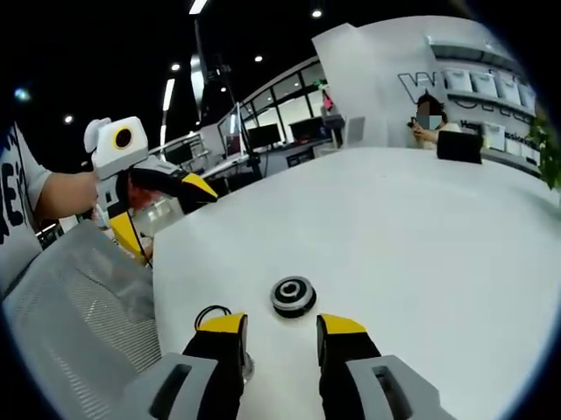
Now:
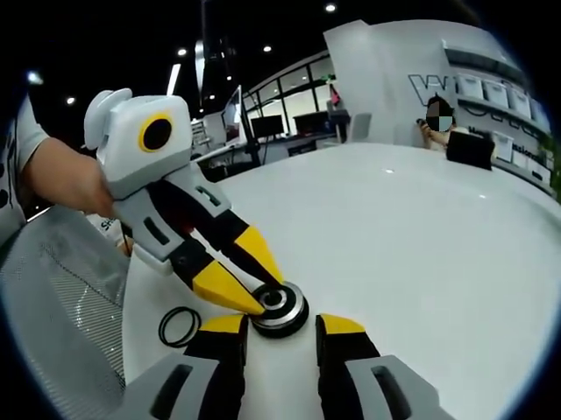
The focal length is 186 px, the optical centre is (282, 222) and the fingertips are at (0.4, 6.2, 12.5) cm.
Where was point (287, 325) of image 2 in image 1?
[299, 308]
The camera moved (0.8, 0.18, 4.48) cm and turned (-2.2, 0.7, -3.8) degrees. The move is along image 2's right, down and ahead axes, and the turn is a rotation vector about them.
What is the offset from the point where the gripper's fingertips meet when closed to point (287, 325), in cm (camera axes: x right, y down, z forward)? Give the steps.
In image 1: (299, 308)
Lens distortion: too large to triangulate
Estimated depth ≈ 10.9 cm
Right of the camera ≈ 0.3 cm
Down from the camera ≈ 6.8 cm
From the fingertips = (right, down, depth) − fingertips = (0.3, 6.8, 10.9) − (0.4, 6.2, 12.5) = (-0.1, 0.6, -1.6) cm
Would closing now pinch that exact spot? yes
